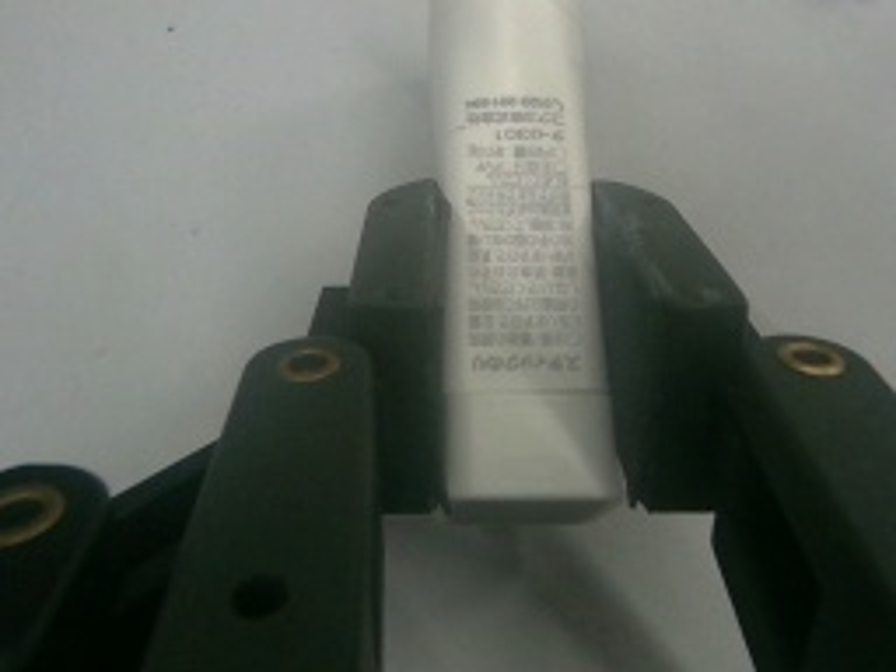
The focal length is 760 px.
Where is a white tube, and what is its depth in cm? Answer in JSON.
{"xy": [530, 453], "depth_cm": 8.0}
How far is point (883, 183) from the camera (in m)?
0.13
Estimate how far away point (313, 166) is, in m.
0.13
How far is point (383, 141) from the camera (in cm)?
13.6
